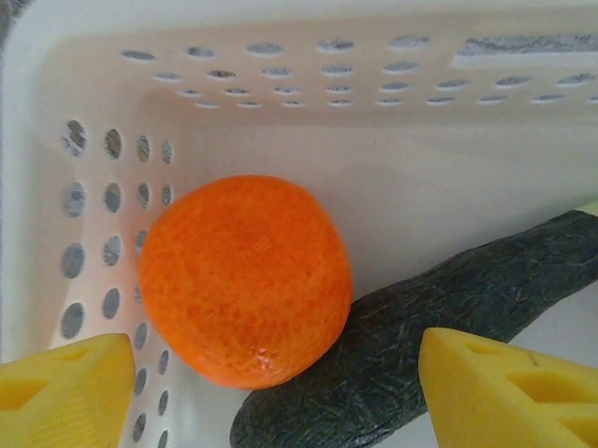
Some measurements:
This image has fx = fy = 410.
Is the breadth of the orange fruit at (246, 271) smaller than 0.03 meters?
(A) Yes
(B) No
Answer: (B)
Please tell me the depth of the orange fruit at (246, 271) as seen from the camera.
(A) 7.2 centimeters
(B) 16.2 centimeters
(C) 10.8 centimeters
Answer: (C)
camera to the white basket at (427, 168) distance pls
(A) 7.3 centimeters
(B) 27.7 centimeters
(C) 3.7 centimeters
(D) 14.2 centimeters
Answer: (D)
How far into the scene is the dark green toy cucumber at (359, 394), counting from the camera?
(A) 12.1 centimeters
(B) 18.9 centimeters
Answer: (A)
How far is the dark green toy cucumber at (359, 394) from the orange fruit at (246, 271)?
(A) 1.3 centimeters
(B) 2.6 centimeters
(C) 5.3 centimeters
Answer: (C)
